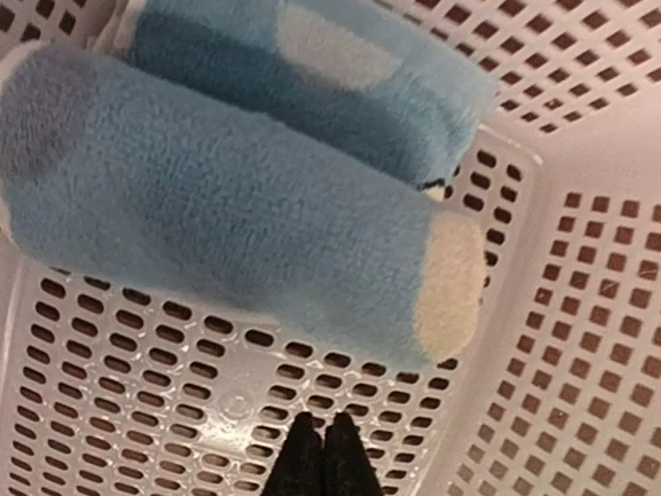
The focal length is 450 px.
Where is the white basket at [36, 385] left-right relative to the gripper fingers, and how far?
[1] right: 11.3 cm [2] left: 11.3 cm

2

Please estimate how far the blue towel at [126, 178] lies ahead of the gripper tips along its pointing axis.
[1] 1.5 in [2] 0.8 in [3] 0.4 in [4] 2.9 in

2

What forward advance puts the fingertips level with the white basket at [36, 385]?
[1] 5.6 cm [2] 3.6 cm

2

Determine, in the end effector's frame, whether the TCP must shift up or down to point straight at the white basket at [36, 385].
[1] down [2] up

1

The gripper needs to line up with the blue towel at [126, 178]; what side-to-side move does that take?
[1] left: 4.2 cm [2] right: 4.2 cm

1

